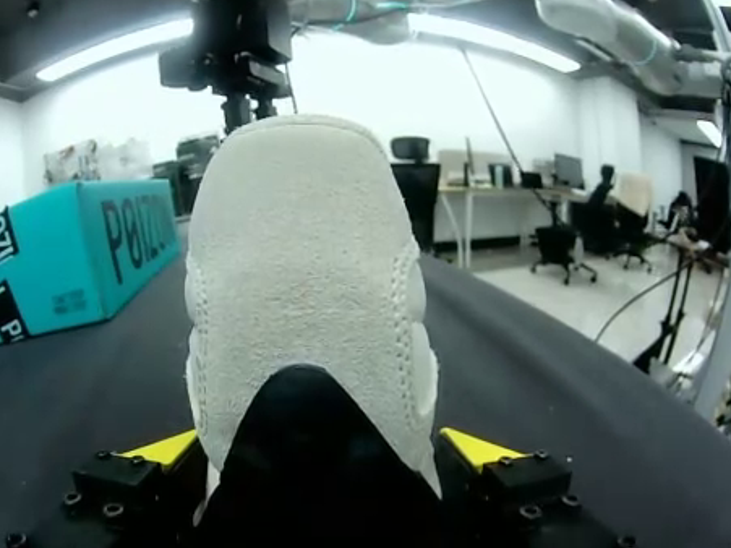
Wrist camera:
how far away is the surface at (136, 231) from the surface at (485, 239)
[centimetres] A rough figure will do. 380
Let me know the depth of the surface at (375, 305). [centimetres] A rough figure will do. 8
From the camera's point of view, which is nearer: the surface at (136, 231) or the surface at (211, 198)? surface at (211, 198)
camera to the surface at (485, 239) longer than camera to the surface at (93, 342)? Yes
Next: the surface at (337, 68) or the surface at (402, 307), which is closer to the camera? surface at (402, 307)
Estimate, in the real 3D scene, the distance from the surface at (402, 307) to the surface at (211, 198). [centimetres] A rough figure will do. 6
